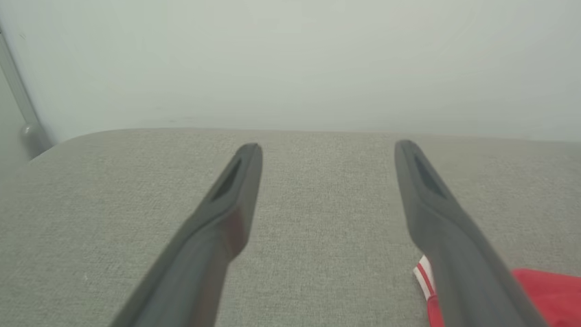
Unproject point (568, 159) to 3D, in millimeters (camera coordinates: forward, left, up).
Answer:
(397, -368, 2)

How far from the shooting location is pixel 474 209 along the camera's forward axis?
324 mm

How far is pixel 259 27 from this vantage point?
611 mm

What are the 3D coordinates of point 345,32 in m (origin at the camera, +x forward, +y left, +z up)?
(0.589, -0.098, 0.240)

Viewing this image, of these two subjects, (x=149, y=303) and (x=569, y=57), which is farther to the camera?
(x=569, y=57)

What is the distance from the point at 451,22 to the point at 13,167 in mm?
933

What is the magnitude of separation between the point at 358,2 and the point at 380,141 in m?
0.27

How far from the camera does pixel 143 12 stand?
2.080 ft

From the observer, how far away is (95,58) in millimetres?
708

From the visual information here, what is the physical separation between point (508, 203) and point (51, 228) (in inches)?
17.62

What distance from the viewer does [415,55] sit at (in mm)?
589

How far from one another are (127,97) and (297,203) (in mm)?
557

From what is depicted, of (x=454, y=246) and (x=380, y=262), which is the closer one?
(x=454, y=246)

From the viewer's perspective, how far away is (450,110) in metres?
0.64

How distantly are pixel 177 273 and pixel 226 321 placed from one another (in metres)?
0.21

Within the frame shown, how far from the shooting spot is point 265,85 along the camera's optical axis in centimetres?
67.4

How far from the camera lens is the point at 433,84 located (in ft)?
2.01

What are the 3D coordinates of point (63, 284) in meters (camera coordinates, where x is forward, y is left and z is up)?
(0.295, 0.173, -0.092)

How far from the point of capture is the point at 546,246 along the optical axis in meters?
0.28

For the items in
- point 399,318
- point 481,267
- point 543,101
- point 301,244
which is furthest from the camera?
point 543,101

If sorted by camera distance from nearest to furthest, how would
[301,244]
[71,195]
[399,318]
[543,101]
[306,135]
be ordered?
1. [399,318]
2. [301,244]
3. [71,195]
4. [306,135]
5. [543,101]

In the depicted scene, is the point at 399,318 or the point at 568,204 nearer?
the point at 399,318

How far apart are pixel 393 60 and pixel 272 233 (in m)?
0.43
